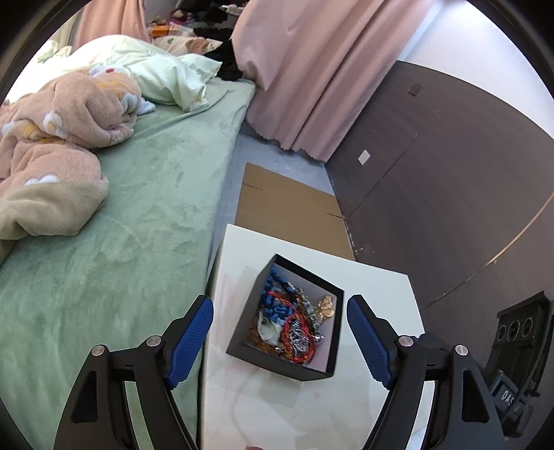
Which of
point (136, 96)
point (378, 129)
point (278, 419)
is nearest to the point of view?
point (278, 419)

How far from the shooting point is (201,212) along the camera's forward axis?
0.315 metres

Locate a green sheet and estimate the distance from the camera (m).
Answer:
(145, 222), 0.251 m

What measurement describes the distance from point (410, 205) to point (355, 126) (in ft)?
2.983

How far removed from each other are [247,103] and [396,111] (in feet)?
3.033

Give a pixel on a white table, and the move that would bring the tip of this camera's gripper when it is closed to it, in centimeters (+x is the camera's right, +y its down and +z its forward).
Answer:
(374, 291), offset (18.4, 6.3, 24.2)

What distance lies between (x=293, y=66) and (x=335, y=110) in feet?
1.462

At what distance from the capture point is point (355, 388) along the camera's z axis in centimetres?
23.3

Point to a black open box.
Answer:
(305, 273)

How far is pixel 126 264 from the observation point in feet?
0.672

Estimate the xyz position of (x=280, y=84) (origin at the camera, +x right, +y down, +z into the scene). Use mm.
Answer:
(11, -1053, 1154)

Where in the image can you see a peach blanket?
(62,132)

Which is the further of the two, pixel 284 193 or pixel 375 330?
pixel 284 193

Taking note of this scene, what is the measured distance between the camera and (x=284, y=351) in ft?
0.683

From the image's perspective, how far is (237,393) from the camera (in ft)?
0.588

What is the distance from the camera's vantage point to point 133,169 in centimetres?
29.2

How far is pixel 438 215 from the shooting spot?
0.695 metres

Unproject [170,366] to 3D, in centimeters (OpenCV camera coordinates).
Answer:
(-4.0, 4.7, 6.1)

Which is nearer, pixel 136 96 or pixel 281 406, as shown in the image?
pixel 281 406

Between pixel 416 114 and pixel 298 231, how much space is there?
96.7cm

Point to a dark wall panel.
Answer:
(450, 180)

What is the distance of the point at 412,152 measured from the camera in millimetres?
873
